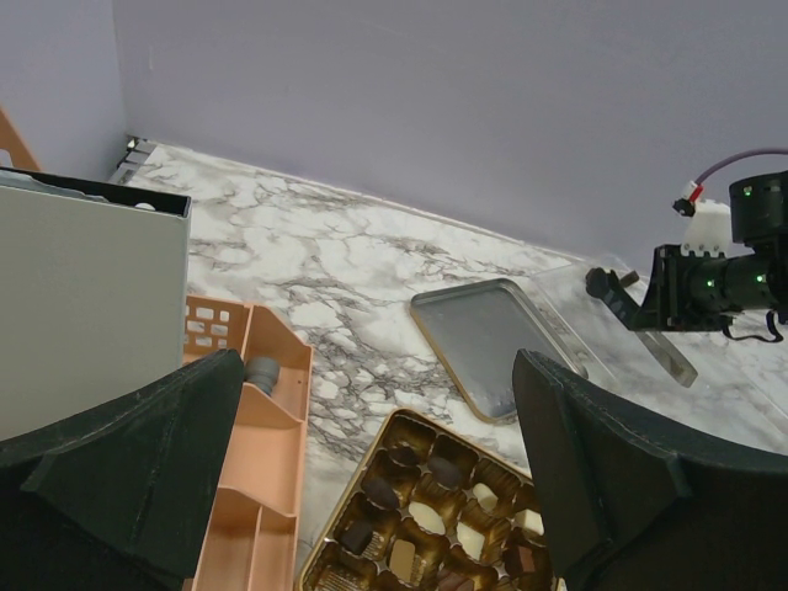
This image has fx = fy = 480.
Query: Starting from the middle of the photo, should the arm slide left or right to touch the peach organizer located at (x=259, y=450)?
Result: left
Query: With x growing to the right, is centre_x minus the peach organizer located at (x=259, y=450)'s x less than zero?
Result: no
